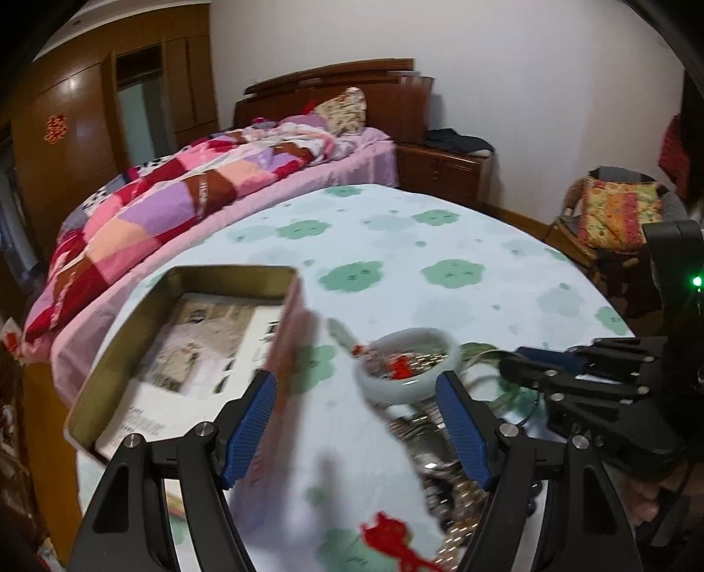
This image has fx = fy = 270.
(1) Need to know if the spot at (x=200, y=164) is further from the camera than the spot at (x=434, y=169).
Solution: no
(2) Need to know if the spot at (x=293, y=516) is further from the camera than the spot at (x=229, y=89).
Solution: no
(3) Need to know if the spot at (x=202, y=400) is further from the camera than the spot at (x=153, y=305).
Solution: no
